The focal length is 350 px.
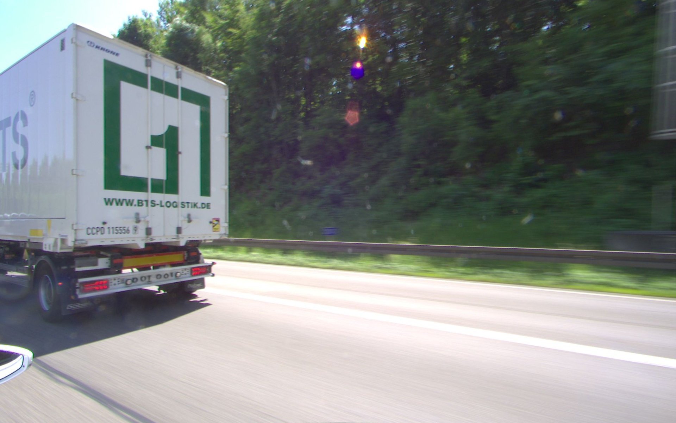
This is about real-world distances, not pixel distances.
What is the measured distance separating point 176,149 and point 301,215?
12.2 meters

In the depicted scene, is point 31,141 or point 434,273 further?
point 434,273

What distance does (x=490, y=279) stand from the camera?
326 inches

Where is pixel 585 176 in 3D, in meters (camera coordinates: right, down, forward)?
(8.75, -1.42, 12.25)

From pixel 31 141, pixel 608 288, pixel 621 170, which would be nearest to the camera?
pixel 31 141

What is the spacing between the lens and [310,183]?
63.8 ft

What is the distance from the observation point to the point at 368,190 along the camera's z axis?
60.5ft

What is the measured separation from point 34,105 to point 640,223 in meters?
14.1

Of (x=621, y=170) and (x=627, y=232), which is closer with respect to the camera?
(x=627, y=232)

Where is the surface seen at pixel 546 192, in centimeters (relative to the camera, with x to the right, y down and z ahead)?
(724, -86, 1205)

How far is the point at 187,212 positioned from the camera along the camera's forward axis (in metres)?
5.35

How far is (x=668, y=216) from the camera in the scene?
9.44 meters

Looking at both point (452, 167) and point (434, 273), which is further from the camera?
point (452, 167)

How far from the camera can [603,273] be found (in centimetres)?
818

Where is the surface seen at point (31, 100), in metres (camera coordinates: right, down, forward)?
(-4.74, -1.74, 5.33)

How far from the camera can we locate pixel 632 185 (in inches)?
451

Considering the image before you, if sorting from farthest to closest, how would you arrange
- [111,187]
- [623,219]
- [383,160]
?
1. [383,160]
2. [623,219]
3. [111,187]

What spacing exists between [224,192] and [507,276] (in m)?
6.71

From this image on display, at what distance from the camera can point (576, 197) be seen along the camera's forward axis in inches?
467

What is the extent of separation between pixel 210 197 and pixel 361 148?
59.1 ft

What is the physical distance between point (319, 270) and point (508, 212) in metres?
7.35

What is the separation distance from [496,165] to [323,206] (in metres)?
8.56

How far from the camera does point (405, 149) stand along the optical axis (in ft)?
57.0
